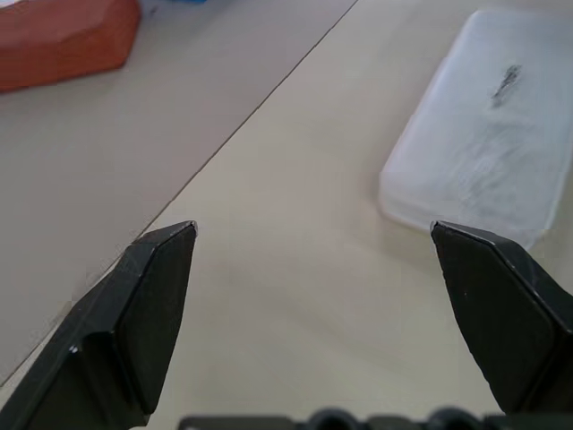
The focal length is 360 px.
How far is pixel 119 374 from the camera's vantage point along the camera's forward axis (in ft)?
0.201

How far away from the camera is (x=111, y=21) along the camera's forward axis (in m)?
0.337

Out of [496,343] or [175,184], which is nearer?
[496,343]

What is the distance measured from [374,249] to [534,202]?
3.51 inches

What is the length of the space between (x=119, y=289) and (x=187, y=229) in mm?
32

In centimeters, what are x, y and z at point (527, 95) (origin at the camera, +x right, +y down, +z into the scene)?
(15.8, -7.9, 22.7)

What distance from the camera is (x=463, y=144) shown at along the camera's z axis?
21.1cm

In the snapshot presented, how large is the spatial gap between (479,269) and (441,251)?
19mm

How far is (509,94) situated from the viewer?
22.8 centimetres

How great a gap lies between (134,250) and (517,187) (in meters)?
0.201

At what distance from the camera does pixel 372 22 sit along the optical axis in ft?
1.071

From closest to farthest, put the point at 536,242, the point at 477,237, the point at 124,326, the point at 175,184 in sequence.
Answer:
the point at 124,326 → the point at 477,237 → the point at 536,242 → the point at 175,184

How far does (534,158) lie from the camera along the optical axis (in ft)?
0.661

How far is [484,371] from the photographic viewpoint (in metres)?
0.077

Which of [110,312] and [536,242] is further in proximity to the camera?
[536,242]

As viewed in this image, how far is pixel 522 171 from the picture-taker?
0.198 m

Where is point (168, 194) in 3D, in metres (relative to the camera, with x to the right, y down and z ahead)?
(-0.085, -0.016, 0.259)

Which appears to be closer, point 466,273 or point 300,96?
point 466,273

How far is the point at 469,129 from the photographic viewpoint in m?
0.216

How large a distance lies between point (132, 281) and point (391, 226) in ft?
0.549

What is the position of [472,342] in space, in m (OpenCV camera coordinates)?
(0.044, 0.029, 0.082)

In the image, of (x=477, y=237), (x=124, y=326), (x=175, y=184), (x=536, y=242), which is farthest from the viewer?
(x=175, y=184)

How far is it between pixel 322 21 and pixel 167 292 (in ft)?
1.131
